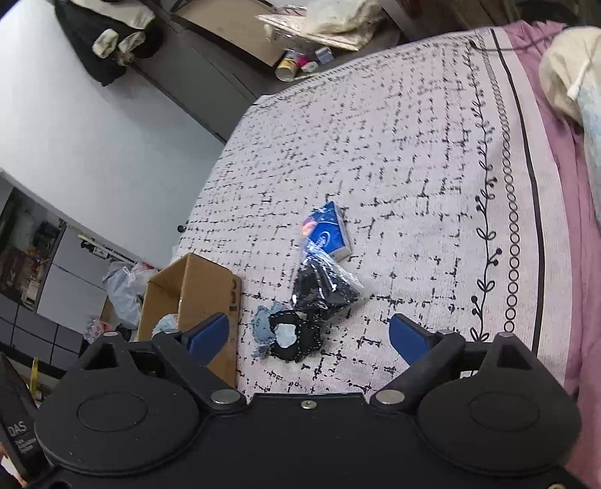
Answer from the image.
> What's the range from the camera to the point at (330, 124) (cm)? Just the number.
45.2
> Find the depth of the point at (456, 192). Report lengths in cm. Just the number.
24.4
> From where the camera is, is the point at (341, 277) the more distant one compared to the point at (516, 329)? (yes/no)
yes
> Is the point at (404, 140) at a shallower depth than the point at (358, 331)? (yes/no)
no
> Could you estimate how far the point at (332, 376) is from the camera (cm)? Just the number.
25.4
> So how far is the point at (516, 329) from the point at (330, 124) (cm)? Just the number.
41.4
